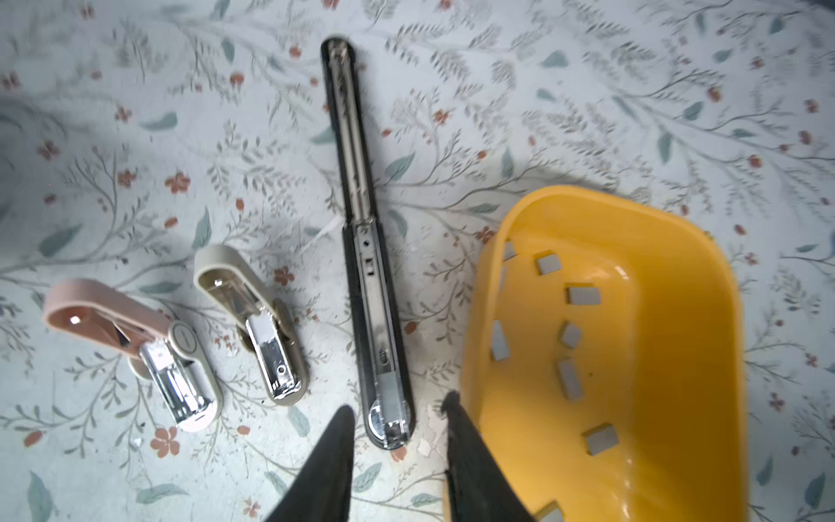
Q: What side-to-side motion aligns the claw with the yellow tray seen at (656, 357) (metres)? No need to be exact.
A: right 0.19 m
Q: The gripper tips — how far from the small pink stapler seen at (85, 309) (metres)? No need to be exact.
A: 0.17 m
Q: The yellow tray — how far ahead of the fingertips along the approach axis (metres)? No need to be exact.
A: 0.10 m
